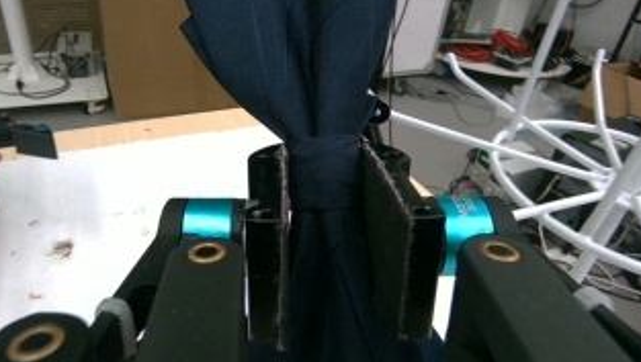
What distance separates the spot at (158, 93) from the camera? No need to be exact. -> 1.99 m
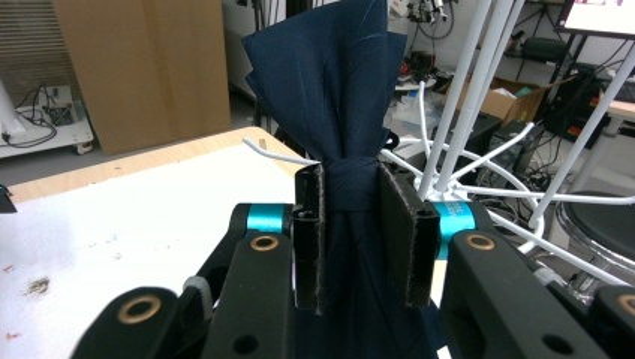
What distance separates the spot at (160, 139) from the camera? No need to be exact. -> 1.98 m
